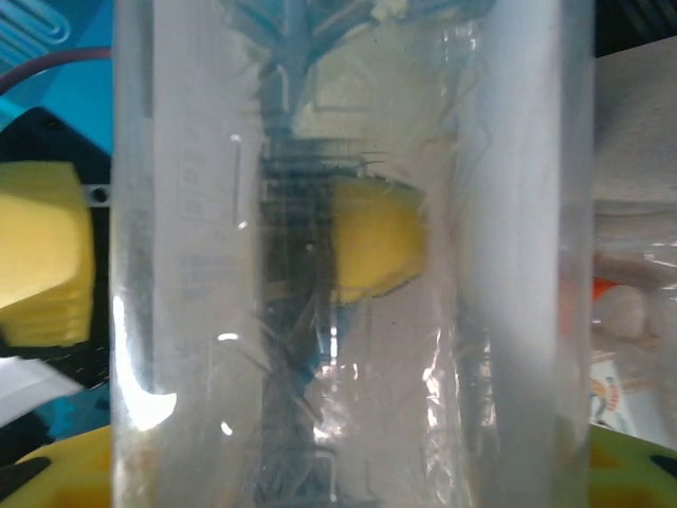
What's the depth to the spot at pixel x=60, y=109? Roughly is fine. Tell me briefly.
Looks like 548 mm.
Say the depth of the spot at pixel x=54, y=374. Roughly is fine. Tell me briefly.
Roughly 275 mm from the viewpoint.
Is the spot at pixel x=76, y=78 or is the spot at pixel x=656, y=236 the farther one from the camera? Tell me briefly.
The spot at pixel x=76, y=78 is further.
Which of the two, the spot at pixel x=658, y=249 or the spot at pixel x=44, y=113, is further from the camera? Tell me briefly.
The spot at pixel x=658, y=249, by depth.
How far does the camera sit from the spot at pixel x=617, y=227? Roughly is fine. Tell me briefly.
About 354 mm from the camera.
